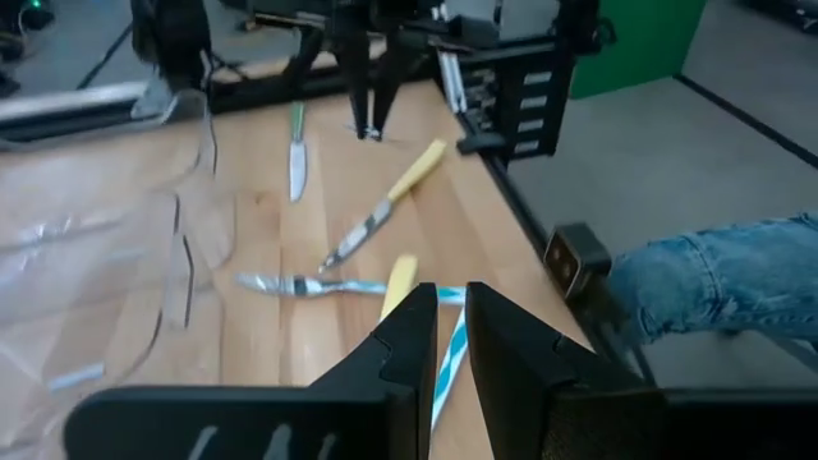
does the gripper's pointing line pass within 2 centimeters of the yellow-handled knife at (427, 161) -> No
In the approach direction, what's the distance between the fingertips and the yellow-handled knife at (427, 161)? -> Roughly 0.385 meters
